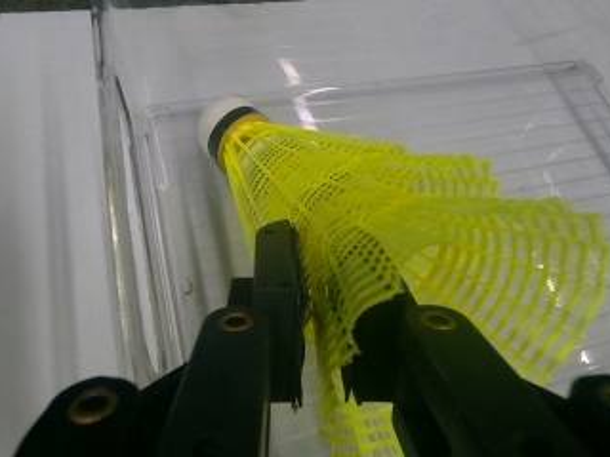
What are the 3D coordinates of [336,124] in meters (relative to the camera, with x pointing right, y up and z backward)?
(0.015, 0.050, -0.200)

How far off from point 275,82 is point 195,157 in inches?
2.29

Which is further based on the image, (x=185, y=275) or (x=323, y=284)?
(x=185, y=275)

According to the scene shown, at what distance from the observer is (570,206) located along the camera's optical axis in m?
0.209

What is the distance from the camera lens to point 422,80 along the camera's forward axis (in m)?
0.223

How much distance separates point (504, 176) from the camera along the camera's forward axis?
0.208 meters

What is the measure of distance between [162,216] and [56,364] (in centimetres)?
6.6

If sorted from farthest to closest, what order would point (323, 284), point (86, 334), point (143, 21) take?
1. point (143, 21)
2. point (86, 334)
3. point (323, 284)

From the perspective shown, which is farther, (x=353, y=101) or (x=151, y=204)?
(x=353, y=101)

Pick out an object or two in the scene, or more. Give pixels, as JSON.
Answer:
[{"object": "clear tray", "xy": [597, 105]}]

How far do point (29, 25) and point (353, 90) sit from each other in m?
0.160

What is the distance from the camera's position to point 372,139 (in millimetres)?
201

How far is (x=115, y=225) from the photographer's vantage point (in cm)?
15.9

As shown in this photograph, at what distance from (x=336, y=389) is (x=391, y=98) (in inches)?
6.69

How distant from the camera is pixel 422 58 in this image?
23.0 cm

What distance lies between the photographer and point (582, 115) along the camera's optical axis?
0.236 meters

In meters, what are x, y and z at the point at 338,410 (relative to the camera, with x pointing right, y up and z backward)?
(0.006, -0.035, -0.081)

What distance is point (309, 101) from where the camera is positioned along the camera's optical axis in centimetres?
20.3
